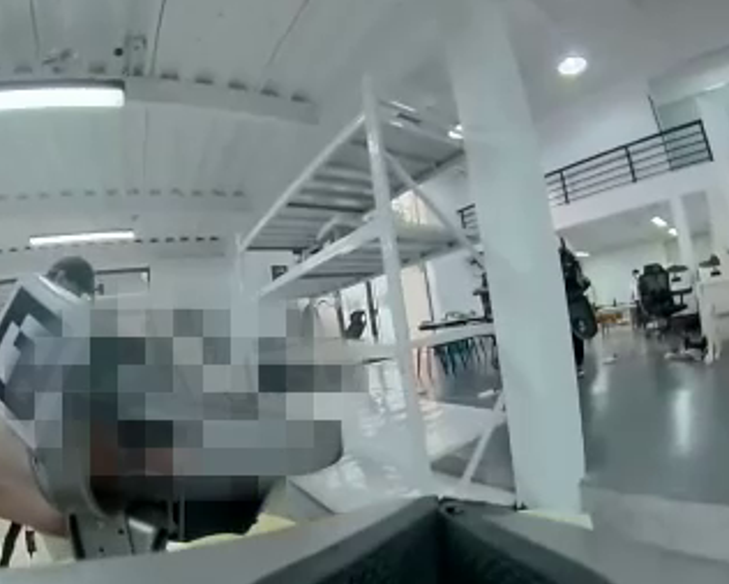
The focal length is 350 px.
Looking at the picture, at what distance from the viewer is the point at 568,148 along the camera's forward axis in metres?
5.982

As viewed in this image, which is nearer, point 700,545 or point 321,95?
point 700,545

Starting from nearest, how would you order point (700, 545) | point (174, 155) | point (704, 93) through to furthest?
1. point (700, 545)
2. point (174, 155)
3. point (704, 93)

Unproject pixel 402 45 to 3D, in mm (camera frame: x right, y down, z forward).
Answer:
(172, -1507, 1889)

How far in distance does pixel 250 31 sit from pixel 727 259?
15.336 ft

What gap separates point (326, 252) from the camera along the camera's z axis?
59.15 inches

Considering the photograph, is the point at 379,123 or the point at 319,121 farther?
the point at 319,121

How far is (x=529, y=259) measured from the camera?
1176mm

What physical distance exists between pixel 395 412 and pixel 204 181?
316.3 cm

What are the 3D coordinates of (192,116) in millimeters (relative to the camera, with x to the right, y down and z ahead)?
(-1352, -1331, 2501)

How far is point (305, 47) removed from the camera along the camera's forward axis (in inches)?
78.27

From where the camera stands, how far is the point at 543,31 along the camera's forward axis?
3807mm

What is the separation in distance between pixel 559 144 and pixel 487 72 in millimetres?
6291

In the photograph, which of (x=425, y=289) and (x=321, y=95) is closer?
(x=321, y=95)

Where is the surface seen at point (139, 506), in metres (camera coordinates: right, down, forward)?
(-0.121, 0.106, 0.153)

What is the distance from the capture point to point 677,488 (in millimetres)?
870

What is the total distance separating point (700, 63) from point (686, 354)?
17.797 ft

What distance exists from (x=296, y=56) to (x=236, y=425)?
8.231 feet

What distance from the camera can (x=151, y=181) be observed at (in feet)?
11.016

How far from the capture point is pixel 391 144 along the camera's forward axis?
144.1cm

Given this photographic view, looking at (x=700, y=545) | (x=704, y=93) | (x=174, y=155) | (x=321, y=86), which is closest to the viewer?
(x=700, y=545)

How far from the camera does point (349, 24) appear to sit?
5.978ft

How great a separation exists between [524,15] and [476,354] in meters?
5.124
